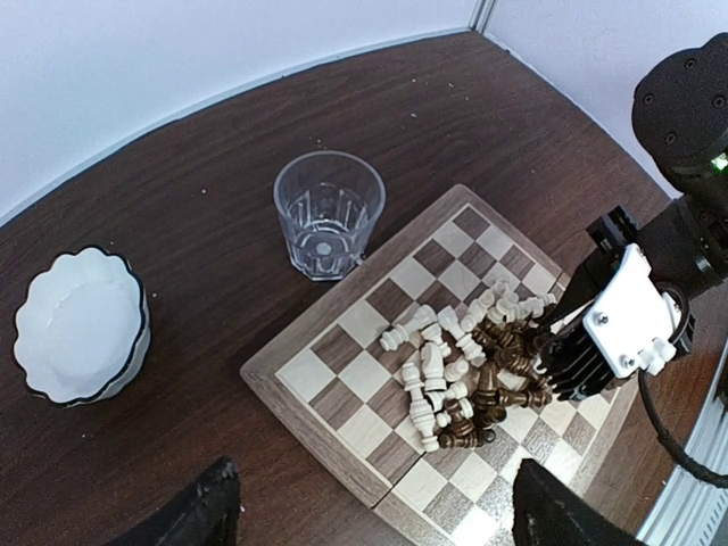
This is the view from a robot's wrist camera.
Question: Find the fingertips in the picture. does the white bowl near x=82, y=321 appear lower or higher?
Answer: higher

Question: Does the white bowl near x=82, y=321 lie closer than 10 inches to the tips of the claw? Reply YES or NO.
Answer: NO

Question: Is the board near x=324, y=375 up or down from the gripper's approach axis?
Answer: down

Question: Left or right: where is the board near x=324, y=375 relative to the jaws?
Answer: left

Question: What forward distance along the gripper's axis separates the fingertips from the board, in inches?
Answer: 7 inches

